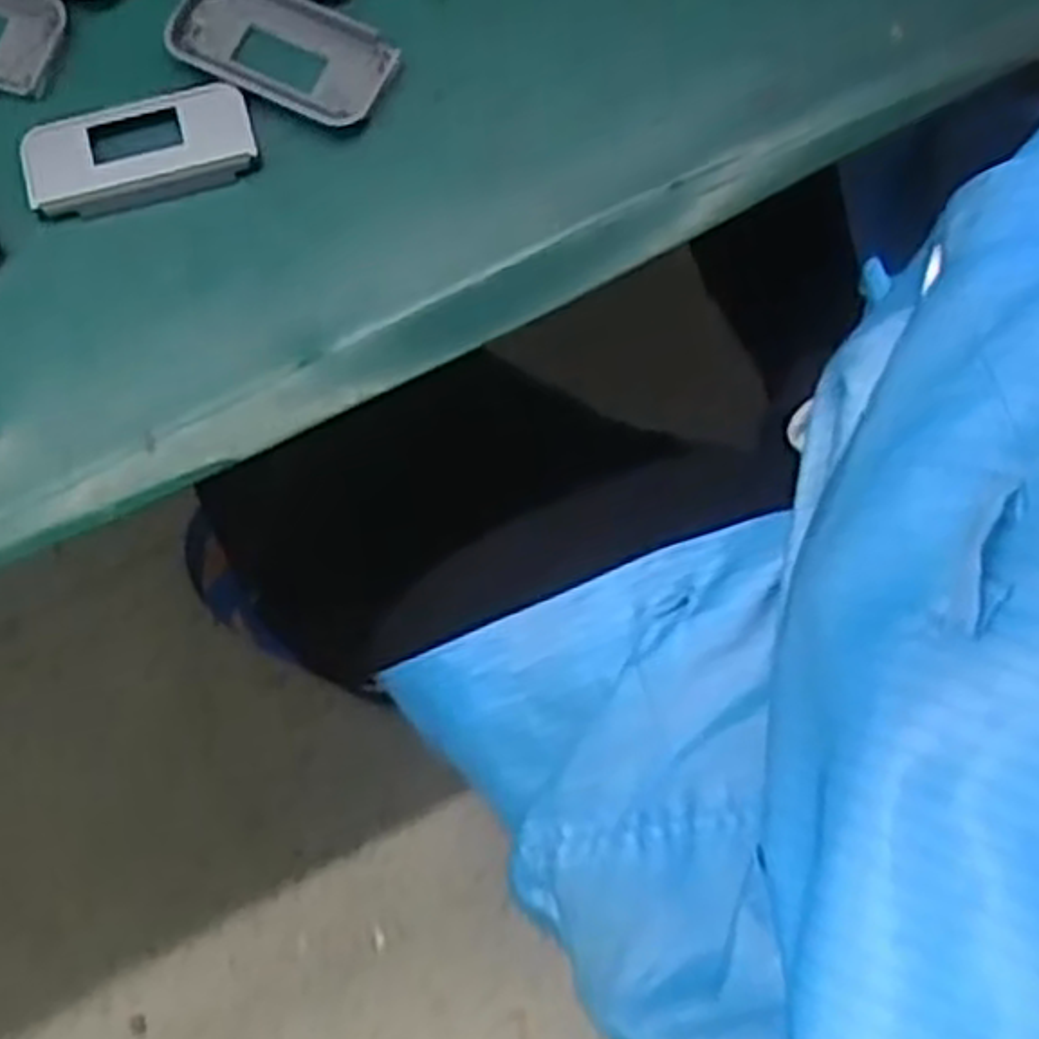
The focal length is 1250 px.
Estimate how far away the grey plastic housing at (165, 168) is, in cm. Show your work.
Opposite edges: (23, 180), (252, 126)
True size ≈ 8.0 cm
Apparent size = sqrt((252 - 23)^2 + (180 - 126)^2) = 235 px
Distance = focal length * true size / apparent size = 1250 * 8.0 / 235 = 42.6 cm
